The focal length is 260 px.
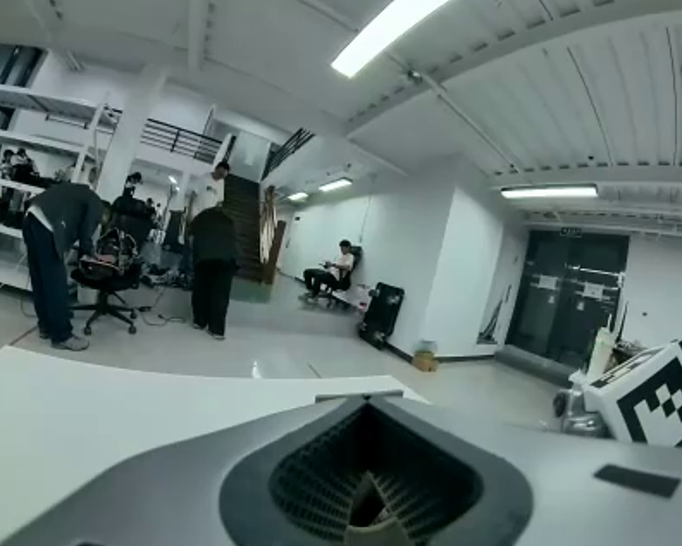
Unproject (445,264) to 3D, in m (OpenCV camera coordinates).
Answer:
(1.336, -0.111, 3.174)

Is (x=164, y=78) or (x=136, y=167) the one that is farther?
(x=136, y=167)

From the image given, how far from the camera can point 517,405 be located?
238.0 centimetres

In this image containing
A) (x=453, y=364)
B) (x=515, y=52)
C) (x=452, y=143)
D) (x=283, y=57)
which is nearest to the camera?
(x=515, y=52)

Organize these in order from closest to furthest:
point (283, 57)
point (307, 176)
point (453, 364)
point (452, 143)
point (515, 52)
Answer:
point (515, 52) < point (283, 57) < point (452, 143) < point (453, 364) < point (307, 176)

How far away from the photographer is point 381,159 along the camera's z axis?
3.577 meters

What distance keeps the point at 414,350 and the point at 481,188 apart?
8.083 feet

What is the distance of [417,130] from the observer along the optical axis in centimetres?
281.1

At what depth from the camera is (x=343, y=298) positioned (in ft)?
14.710

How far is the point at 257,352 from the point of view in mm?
2441

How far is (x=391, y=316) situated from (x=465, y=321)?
3.941 feet

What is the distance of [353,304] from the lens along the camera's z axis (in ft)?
13.886

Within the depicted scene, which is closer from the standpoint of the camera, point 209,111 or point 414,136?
point 414,136

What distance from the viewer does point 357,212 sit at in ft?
15.306

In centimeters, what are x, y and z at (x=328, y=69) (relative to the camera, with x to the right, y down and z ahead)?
(-15.7, -202.2, 220.4)

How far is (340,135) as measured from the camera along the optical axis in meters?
3.170

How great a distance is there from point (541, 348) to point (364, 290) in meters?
3.424

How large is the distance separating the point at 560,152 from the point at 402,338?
3.012 meters

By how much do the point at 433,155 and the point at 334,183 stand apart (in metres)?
1.893

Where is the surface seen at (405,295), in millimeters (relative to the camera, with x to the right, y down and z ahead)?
(871, 305, 3431)

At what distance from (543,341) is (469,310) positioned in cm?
183.6

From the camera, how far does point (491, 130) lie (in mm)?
2358
